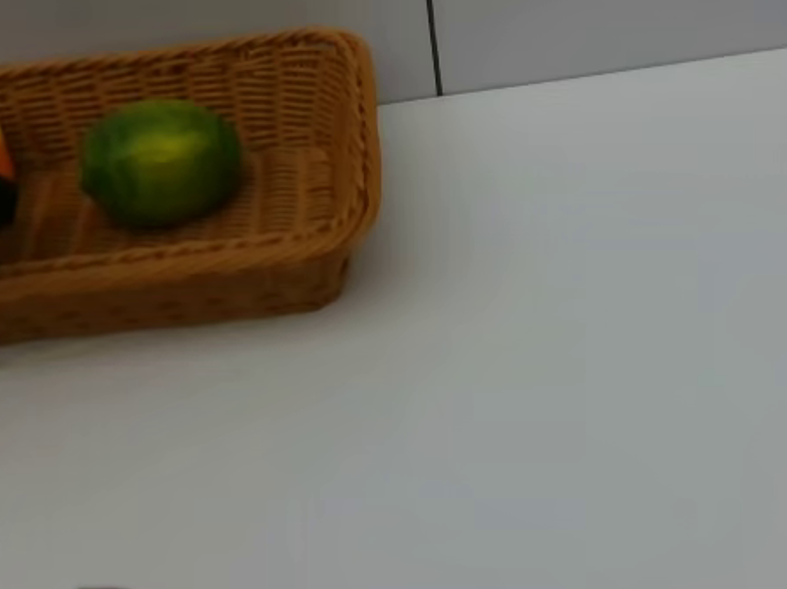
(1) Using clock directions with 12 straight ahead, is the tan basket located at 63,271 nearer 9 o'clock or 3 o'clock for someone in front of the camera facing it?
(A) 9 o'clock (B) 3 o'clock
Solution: B
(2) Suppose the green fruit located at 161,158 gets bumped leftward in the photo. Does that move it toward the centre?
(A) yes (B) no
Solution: B
